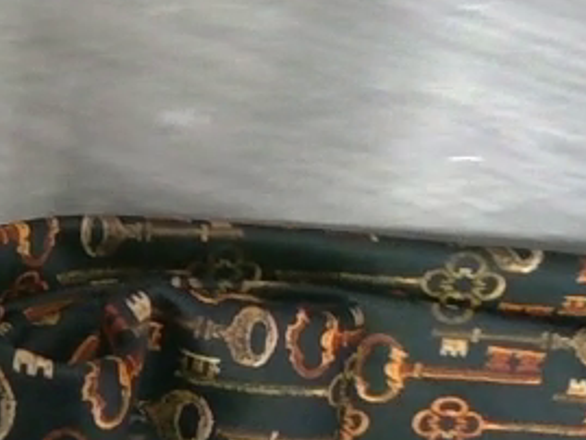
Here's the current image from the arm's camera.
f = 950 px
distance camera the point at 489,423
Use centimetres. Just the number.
17.0
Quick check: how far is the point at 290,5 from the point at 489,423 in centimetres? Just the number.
7.7
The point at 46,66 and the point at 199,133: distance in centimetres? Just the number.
2.7
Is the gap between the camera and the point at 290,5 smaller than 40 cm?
yes
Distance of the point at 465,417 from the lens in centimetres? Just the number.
17.0
